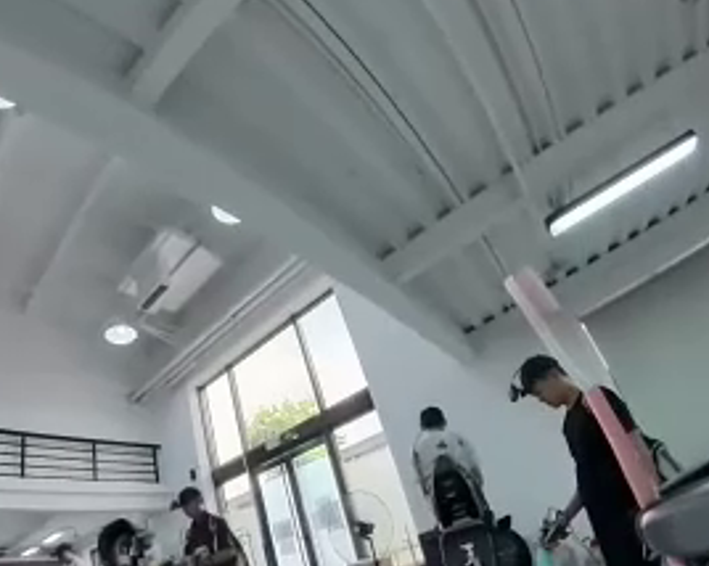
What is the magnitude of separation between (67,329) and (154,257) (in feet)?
9.52

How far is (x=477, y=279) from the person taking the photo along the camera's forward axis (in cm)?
360.6

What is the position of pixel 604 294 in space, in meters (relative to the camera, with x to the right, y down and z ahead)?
(2.596, 0.014, 4.000)

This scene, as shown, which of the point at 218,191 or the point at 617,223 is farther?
the point at 617,223

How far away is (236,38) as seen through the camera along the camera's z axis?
59.91 inches

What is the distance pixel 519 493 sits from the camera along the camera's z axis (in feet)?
11.50

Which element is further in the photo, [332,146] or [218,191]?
[332,146]

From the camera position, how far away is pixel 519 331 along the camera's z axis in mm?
4204

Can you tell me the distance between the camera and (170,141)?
1470 millimetres

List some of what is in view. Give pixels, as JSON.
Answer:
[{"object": "standing person", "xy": [601, 495]}]

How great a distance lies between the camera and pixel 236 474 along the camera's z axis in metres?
5.90

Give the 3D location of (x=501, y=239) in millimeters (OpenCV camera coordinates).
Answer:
(1163, -371, 3252)

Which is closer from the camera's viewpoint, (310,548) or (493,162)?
(493,162)

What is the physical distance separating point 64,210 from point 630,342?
725.9 centimetres

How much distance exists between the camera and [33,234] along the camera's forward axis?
4.91 meters

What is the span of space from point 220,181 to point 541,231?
2255 mm

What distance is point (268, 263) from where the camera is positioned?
6041 mm

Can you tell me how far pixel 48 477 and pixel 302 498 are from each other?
3997 mm
